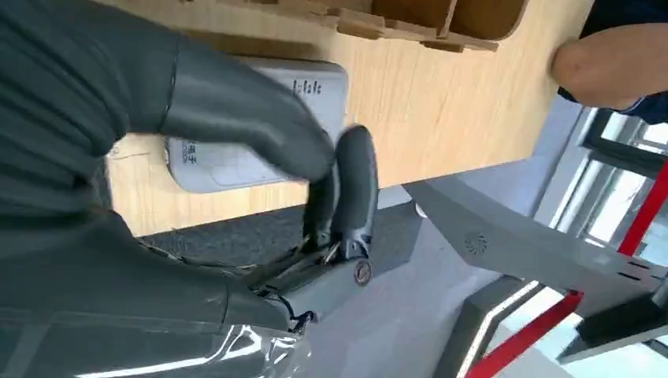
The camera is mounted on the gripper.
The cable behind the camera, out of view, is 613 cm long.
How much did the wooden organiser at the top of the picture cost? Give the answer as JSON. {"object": "wooden organiser", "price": null, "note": "The price can't be told from the photo."}
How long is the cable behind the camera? 613 cm
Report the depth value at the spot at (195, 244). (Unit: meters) It's about 1.14 meters away.
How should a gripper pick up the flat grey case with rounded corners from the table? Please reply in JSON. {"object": "flat grey case with rounded corners", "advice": "Grip it gently by its opposite edges, keep it level while lifting, and avoid squeezing hard."}
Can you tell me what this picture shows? A black robotic hand reaches over a light wooden table holding a flat grey case and part of a brown wooden organiser, with a person's bare skin partly visible at the upper right.
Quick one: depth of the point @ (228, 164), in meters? Roughly 0.23 meters from the viewpoint.
